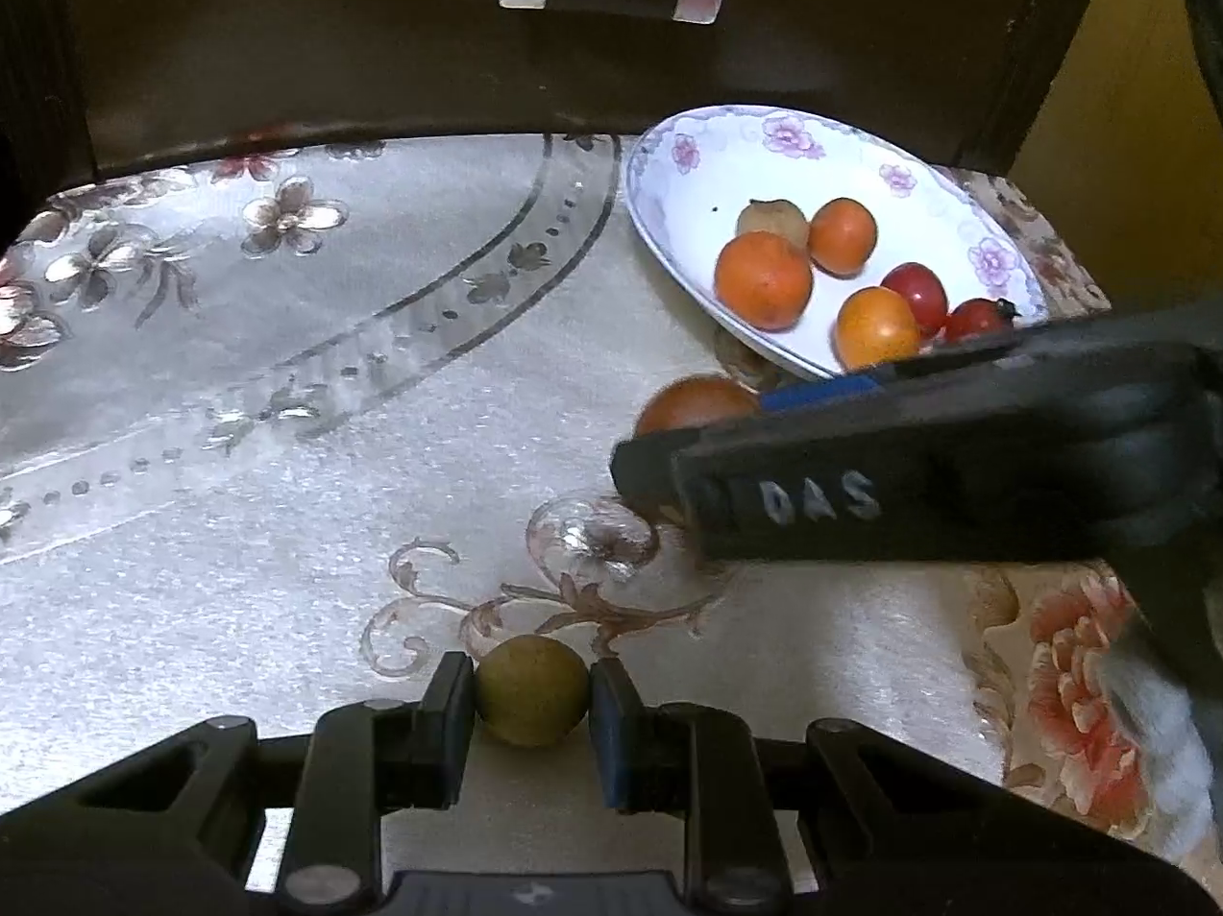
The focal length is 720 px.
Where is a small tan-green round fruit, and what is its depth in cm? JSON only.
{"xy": [533, 682], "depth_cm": 14.2}
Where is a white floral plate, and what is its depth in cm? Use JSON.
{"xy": [704, 162], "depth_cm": 28.1}
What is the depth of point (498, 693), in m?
0.14
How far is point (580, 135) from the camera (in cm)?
29.4
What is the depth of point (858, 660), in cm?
18.8
